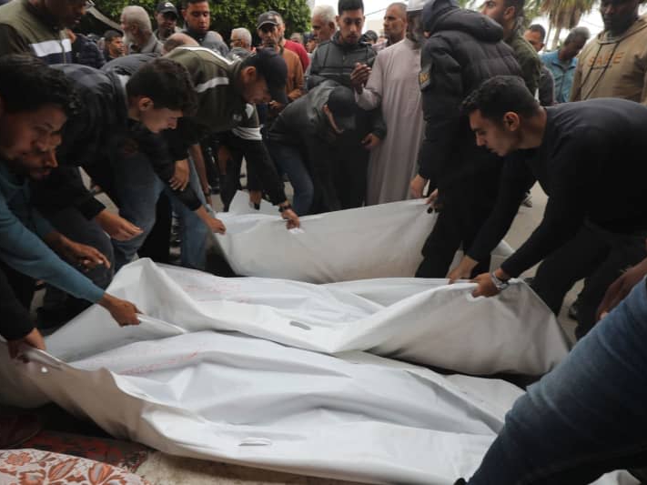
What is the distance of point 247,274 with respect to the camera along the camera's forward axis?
7.33 ft

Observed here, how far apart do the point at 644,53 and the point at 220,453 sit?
247cm

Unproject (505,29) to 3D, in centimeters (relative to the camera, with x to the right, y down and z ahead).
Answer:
(87, -102, 201)

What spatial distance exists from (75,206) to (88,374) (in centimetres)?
78

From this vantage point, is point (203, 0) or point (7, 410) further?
point (203, 0)

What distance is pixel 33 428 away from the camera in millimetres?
1172

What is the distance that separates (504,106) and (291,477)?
123 cm

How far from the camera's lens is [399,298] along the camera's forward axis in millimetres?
1809

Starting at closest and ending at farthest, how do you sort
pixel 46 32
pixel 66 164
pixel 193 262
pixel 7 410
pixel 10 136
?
pixel 10 136 < pixel 7 410 < pixel 66 164 < pixel 46 32 < pixel 193 262

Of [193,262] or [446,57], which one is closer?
[446,57]

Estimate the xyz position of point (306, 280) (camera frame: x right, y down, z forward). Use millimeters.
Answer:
(-90, 200, 2200)

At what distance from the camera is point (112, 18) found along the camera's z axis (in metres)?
7.75

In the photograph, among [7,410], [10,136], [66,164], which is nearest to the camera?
[10,136]

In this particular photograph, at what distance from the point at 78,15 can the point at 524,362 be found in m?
2.31

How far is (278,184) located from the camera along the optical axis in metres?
2.23

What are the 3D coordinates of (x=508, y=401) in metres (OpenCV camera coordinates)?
(0.60, 0.52, 1.36)

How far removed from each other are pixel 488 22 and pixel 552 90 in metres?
1.73

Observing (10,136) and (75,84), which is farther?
(75,84)

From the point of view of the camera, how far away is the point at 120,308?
50.9 inches

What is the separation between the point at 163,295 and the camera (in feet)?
5.06

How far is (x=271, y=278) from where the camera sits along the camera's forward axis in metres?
2.06

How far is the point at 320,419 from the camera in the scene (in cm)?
117

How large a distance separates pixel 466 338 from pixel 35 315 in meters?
1.87
